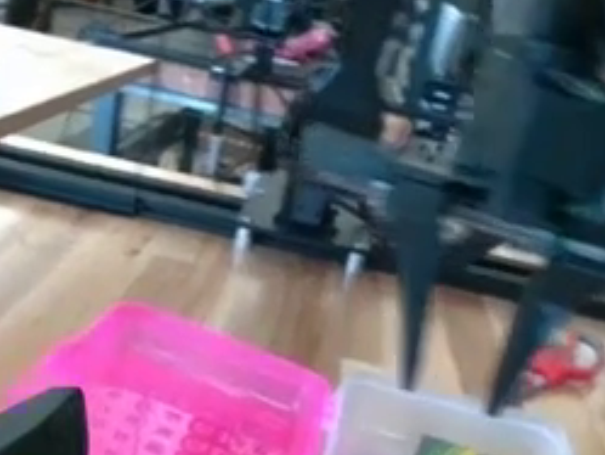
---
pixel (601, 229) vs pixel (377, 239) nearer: pixel (601, 229)
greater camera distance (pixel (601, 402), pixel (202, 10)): pixel (202, 10)
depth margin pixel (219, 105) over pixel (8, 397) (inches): 49.6
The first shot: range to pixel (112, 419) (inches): 16.2
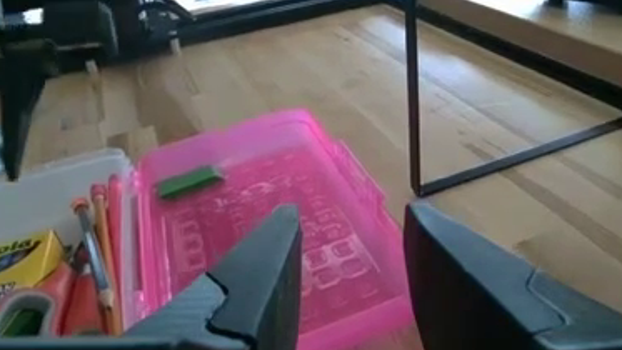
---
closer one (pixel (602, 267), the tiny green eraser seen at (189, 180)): pixel (602, 267)
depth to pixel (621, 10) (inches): 8.7
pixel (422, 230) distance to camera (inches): 3.7
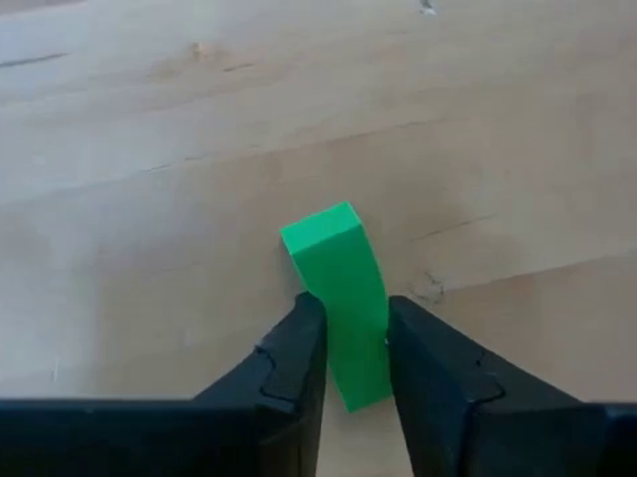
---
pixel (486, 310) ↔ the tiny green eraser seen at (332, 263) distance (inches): 1.7
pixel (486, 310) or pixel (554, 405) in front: pixel (554, 405)
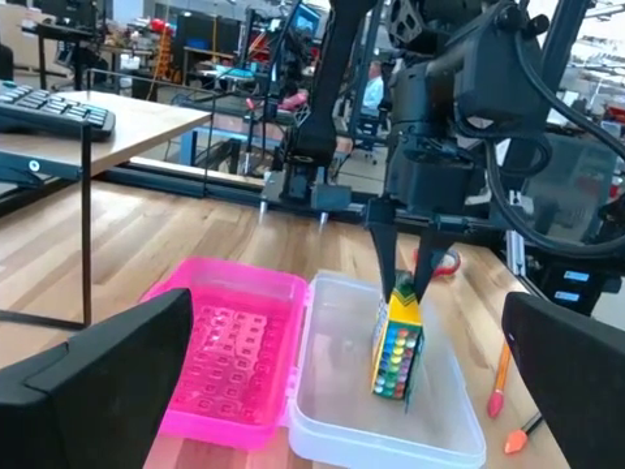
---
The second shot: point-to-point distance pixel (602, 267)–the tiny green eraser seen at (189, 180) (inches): 10.8
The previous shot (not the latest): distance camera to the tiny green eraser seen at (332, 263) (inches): 3.8
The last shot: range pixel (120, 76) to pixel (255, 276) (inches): 148.7
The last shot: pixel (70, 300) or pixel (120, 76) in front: pixel (70, 300)
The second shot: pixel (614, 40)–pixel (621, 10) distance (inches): 1.4
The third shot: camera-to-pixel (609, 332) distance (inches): 4.2
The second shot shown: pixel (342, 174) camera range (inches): 14.1
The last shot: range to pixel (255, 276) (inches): 18.4
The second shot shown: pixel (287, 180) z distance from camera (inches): 15.8
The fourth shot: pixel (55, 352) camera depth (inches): 2.8
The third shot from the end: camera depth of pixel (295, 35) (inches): 27.8
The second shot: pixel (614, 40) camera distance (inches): 7.7
